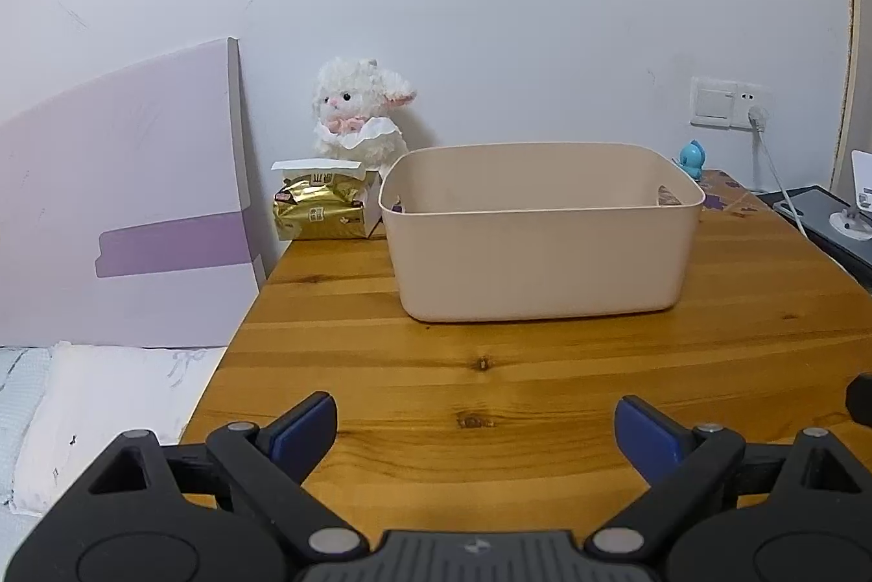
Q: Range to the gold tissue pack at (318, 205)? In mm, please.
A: 627
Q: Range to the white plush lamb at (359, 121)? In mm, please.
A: 679
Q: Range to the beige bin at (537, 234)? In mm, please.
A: 396
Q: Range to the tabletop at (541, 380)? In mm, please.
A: 396
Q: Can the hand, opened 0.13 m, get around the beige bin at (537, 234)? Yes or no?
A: no
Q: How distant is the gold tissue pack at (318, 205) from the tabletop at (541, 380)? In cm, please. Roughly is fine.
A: 40
